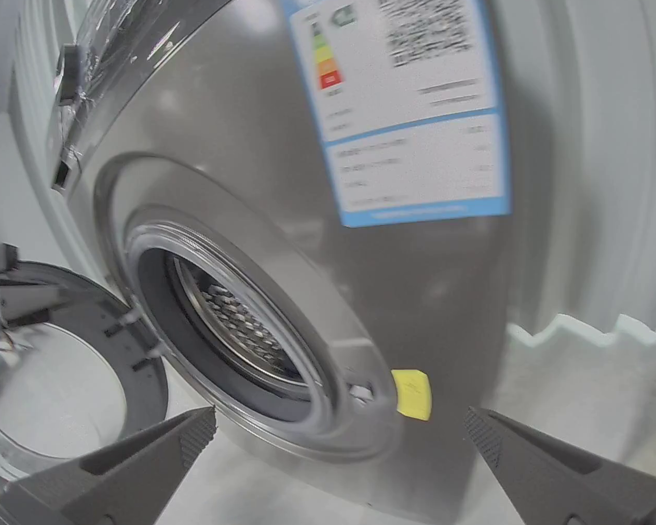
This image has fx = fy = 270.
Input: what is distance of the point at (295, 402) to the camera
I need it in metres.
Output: 0.374 m.
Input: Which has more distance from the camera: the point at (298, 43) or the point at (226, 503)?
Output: The point at (226, 503).
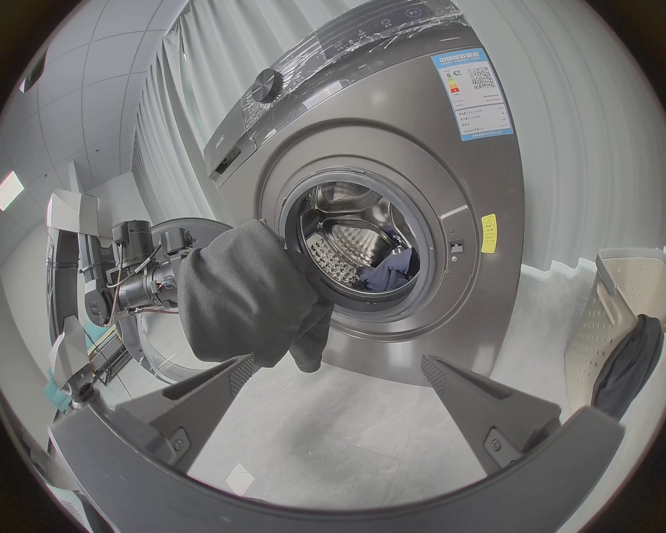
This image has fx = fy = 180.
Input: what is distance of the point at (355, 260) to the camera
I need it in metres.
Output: 0.707 m.
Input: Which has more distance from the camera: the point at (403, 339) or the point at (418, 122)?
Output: The point at (403, 339).
